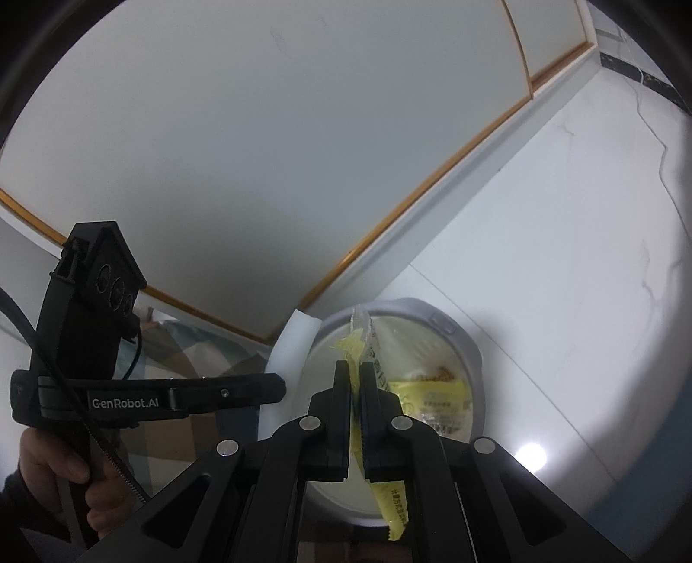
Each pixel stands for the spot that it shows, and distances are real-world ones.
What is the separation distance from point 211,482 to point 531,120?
69.6 centimetres

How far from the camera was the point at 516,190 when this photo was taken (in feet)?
1.312

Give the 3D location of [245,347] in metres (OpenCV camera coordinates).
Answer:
(-0.185, 0.083, 0.430)

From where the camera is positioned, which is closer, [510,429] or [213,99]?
[213,99]

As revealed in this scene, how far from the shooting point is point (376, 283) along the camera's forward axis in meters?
0.476

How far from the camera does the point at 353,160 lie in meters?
0.309

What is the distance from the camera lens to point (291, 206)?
1.027ft

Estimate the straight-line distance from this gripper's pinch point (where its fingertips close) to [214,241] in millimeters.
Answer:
256

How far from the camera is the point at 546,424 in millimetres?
255

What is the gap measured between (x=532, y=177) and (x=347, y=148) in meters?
0.366

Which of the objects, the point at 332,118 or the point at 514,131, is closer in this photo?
the point at 332,118

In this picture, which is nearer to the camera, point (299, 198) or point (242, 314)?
point (299, 198)

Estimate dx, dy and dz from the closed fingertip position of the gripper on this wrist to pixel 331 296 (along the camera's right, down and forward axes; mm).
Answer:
(-36, -42, 312)

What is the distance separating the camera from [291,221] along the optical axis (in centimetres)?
32.7

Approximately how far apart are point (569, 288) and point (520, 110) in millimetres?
371

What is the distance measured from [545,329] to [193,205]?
476 mm

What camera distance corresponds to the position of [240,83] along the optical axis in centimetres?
18.3

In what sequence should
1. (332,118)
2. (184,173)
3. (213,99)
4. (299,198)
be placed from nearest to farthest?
(213,99) → (184,173) → (332,118) → (299,198)

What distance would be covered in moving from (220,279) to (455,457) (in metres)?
0.340

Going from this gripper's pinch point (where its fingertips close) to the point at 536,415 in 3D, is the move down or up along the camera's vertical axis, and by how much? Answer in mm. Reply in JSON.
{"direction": "down", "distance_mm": 118}

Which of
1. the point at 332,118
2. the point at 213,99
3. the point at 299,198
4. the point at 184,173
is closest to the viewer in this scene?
the point at 213,99

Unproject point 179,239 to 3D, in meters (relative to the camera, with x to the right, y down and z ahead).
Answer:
(-0.204, -0.071, 0.259)

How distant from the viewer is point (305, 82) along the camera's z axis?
21.3 centimetres

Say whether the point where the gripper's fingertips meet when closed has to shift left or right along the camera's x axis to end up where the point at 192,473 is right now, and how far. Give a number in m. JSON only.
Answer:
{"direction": "left", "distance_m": 0.045}

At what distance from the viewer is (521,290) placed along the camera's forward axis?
0.343 metres

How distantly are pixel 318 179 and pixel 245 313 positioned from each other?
0.223 meters

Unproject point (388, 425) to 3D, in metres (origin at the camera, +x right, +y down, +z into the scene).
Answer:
(0.011, 0.040, 0.078)
